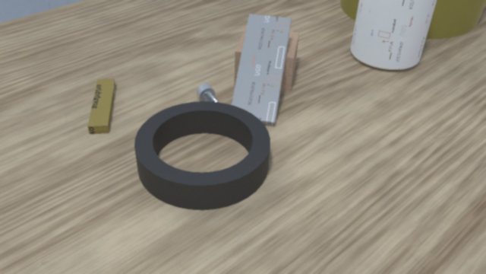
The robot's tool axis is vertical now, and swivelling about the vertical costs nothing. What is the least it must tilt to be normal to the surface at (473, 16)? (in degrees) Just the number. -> 86
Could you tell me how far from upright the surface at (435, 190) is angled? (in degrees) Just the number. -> 90
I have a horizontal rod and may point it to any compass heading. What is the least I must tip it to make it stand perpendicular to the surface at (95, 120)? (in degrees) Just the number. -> 90
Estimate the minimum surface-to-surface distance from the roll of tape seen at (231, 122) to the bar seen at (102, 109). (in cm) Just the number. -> 3.8
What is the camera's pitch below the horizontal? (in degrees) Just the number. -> 38
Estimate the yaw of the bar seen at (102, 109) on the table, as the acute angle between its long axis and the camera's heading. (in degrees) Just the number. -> 9
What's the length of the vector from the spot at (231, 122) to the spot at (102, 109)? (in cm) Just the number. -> 11.6
